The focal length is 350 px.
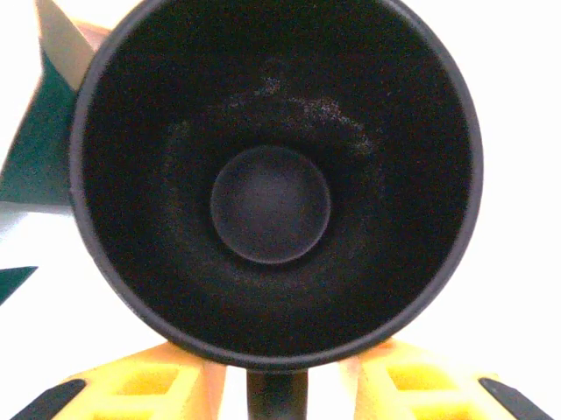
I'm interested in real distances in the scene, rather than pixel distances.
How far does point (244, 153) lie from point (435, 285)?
0.347 feet

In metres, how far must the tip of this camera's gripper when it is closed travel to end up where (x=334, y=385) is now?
0.09

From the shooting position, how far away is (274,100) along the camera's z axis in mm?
122

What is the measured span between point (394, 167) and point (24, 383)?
0.615 ft

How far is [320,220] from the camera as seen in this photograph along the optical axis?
0.16 metres

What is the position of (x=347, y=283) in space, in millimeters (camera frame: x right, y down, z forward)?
(20, 21, 103)

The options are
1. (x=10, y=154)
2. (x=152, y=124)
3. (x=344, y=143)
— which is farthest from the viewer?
(x=344, y=143)

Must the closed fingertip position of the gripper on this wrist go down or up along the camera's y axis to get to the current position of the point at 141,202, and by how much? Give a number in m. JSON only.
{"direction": "up", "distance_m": 0.038}

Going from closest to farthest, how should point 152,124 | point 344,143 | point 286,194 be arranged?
point 152,124 → point 344,143 → point 286,194

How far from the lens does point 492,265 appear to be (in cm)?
17.5

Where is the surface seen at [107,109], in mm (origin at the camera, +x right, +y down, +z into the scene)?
(-38, -23, 74)

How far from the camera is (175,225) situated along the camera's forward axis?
11.2cm

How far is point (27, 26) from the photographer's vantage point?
2.36 inches

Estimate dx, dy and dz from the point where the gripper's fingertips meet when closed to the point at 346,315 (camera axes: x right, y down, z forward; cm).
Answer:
(1.6, -1.0, -0.8)

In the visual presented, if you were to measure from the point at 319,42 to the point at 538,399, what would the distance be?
0.645 ft

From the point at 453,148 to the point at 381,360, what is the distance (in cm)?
5.0

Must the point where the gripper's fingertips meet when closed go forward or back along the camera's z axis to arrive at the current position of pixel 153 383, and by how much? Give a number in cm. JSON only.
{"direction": "back", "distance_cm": 2.2}

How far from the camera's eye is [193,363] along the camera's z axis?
70mm

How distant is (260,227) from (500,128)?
140mm

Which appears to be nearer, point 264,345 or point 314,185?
point 264,345

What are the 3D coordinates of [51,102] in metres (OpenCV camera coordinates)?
(-0.043, -0.021, 0.064)

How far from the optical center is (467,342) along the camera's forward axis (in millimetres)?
170

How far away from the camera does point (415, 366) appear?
0.231 feet

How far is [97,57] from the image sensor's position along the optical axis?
69 mm

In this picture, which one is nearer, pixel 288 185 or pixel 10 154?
pixel 10 154

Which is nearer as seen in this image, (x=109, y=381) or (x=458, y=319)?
(x=109, y=381)

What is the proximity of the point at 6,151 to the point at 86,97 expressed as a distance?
0.057 ft
